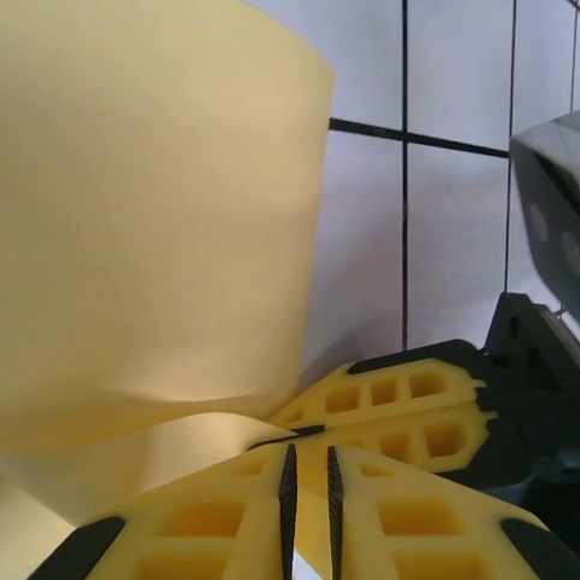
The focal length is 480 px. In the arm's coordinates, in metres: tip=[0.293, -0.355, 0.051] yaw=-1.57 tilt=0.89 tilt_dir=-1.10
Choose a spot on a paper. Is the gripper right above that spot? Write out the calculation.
Paper: at (123, 151)
Where the gripper would land: (191, 415)
Gap right in the picture ≈ -0.017 m
Gap up in the picture ≈ 0.063 m
Picture right, in the arm's axes = (cos(yaw), sin(yaw)) = (cos(-1.57), sin(-1.57)) = (0.001, -1.000)
Picture up, in the arm's axes = (-sin(yaw), cos(yaw)) = (1.000, 0.001)
Move = gap right × picture right + gap up × picture up = -0.017 × (0.001, -1.000) + 0.063 × (1.000, 0.001) = (0.063, 0.017) m
New position = tip + move = (0.293, -0.355) + (0.063, 0.017) = (0.356, -0.338) m
Distance to move = √(0.063² + 0.017²) = 0.065 m
Lined up (within 0.02 m)? 0.065 ≥ 0.02, so no
